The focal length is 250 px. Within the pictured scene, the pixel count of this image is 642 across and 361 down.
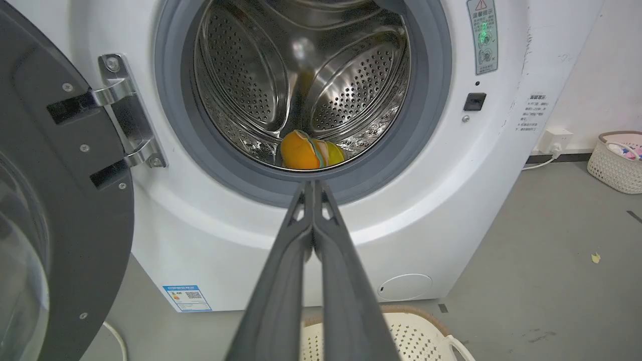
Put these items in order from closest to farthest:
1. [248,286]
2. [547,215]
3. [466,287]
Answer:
[248,286] < [466,287] < [547,215]

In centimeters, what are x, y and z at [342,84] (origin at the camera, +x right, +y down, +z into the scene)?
(6.4, -23.4, 63.8)

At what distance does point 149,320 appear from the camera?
1.792ft

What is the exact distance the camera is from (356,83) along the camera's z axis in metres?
0.64

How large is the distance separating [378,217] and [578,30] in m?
0.33

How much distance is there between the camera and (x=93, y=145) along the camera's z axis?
0.779 feet

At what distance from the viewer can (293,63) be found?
606 millimetres

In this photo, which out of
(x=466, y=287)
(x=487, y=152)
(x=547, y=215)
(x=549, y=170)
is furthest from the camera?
(x=549, y=170)

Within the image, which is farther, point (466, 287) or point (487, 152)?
point (466, 287)

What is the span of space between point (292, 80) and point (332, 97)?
111 millimetres

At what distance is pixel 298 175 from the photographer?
17.27 inches

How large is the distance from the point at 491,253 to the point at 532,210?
0.28 metres

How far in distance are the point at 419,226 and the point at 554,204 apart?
783mm

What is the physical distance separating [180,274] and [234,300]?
0.13 meters

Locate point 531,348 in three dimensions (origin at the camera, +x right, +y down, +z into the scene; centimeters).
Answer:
(45.0, 36.8, 48.4)

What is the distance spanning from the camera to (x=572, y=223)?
74.7 cm

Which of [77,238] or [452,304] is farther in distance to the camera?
[452,304]

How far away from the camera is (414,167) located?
35.4 centimetres

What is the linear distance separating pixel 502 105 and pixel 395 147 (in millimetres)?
137

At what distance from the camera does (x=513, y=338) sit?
501 mm

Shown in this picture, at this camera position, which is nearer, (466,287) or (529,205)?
(466,287)

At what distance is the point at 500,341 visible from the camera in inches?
19.64

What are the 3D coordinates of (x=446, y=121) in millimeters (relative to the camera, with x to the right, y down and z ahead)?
(164, -68, 312)
